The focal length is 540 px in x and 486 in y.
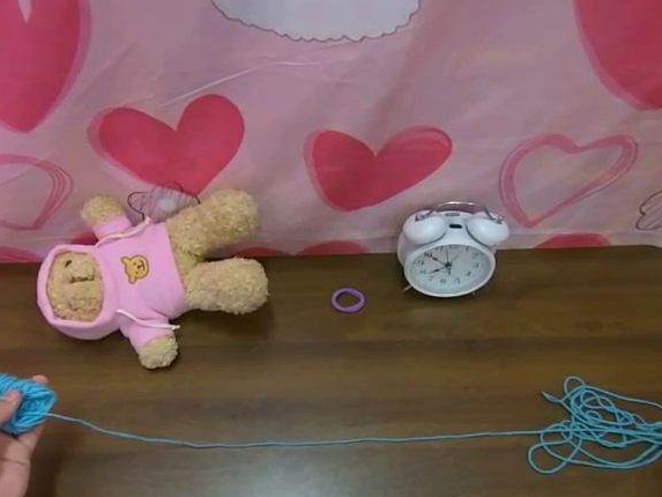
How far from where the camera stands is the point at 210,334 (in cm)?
64.6

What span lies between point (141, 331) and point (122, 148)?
0.226 metres

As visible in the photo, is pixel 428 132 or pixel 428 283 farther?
pixel 428 283

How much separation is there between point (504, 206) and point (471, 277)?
0.101m

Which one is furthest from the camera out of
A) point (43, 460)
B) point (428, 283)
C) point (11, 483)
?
point (428, 283)

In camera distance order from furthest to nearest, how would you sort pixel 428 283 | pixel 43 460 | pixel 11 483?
pixel 428 283
pixel 43 460
pixel 11 483

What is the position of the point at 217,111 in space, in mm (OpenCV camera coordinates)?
(-114, -152, 539)

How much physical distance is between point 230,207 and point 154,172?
0.341ft

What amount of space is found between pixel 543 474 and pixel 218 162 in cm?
49.6

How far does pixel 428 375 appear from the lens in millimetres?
611

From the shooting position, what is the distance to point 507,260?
0.750m

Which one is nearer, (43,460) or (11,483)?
(11,483)

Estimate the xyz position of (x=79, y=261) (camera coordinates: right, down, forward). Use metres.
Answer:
(-0.282, 0.016, 0.582)

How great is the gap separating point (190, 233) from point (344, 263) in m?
0.223

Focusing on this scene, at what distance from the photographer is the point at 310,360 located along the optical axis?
0.622 metres

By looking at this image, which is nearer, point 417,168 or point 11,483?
point 11,483

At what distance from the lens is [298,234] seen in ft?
2.228

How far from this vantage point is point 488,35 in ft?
1.559

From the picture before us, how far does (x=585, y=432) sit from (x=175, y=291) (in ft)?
1.546

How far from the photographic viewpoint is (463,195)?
64.1cm

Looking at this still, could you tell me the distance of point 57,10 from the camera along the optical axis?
1.348 feet

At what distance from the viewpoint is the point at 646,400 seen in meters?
0.592

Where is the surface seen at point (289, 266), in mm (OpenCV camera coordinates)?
(-57, 27, 730)
